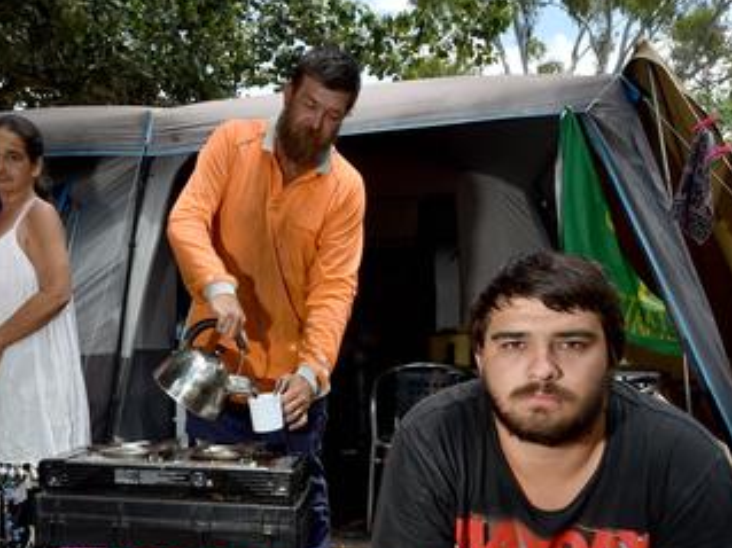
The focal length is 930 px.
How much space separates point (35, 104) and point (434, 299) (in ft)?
17.4

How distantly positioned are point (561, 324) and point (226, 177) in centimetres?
162

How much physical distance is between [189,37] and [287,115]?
684cm

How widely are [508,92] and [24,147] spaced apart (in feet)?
6.45

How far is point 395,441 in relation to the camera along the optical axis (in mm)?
1777

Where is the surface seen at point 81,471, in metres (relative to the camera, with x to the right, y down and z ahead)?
(-0.76, 0.53, 2.39)

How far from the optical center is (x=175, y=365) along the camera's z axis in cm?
245

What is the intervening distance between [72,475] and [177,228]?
2.72 feet

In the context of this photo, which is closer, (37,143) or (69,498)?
(69,498)

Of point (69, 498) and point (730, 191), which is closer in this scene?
point (69, 498)

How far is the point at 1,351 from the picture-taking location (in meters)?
3.01

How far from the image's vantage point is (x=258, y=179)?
2.97m

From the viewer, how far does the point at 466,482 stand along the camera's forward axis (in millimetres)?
1705

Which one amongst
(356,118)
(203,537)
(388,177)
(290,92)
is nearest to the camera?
(203,537)

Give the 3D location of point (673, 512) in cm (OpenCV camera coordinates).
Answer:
(52, 41, 165)

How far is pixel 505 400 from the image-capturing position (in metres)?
1.65

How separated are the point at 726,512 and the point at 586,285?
0.44 metres

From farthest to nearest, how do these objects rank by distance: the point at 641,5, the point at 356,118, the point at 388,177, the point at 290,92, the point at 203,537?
the point at 641,5
the point at 388,177
the point at 356,118
the point at 290,92
the point at 203,537

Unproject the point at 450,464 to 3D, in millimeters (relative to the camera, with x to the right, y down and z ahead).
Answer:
(150, 346, 1709)

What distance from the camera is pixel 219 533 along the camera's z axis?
2351 mm

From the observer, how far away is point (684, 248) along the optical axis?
3.79m

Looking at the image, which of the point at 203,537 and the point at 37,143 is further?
the point at 37,143

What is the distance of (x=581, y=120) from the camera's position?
3.87 m
